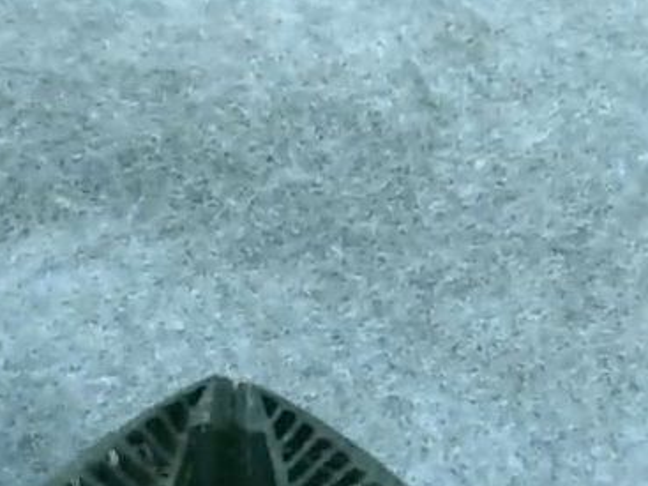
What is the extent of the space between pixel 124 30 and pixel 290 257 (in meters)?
0.068

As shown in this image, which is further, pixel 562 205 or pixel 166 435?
pixel 562 205

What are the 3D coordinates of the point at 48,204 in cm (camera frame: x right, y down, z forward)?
(-6.0, -0.9, 17.2)

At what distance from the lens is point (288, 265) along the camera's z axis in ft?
0.574

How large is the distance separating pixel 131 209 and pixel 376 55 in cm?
7.0

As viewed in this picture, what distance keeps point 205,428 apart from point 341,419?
5.6 cm

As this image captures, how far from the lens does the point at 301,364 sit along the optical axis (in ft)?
0.551

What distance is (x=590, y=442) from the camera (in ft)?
0.561

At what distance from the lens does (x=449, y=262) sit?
181 millimetres

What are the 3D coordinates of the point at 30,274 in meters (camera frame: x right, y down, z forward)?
(-0.062, 0.007, 0.166)

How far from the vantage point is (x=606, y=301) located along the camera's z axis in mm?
183

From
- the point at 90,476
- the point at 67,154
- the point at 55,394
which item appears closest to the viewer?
the point at 90,476

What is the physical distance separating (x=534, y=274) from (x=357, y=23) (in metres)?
0.075

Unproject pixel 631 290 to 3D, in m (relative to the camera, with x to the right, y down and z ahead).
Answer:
(0.069, 0.011, 0.184)

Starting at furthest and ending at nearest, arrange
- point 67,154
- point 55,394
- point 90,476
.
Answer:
1. point 67,154
2. point 55,394
3. point 90,476

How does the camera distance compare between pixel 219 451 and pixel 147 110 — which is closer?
pixel 219 451

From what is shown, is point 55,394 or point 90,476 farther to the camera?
point 55,394

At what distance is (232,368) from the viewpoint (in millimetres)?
165

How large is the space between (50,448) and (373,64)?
0.371 ft

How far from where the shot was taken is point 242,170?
0.588 feet

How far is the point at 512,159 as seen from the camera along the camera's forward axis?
0.625 feet

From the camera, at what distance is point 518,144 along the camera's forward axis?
0.192 meters

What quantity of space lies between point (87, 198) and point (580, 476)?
0.120 m
